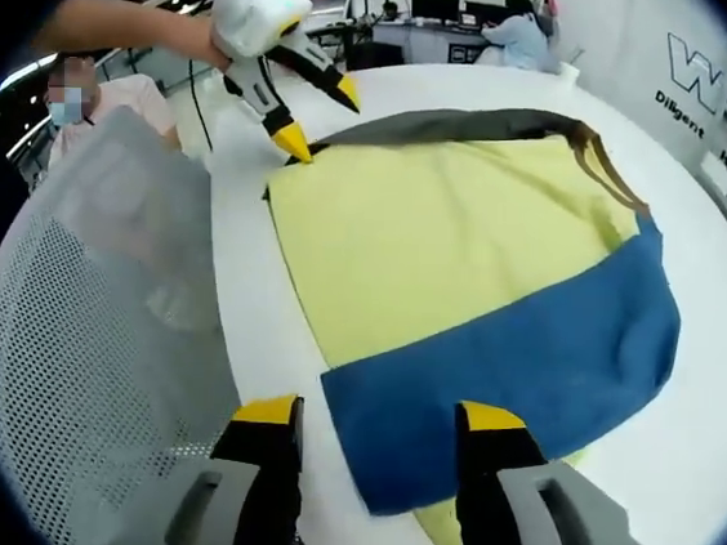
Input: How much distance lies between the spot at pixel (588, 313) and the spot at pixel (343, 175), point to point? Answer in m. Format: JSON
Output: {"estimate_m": 0.242}
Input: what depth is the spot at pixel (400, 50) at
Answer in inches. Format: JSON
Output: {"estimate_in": 72.4}
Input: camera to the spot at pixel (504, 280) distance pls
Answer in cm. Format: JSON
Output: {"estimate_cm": 17.3}
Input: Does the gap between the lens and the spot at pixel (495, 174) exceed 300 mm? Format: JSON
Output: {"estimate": false}
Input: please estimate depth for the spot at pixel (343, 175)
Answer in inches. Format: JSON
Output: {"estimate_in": 9.8}
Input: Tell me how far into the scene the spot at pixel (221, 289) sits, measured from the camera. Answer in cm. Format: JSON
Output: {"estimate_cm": 18.7}
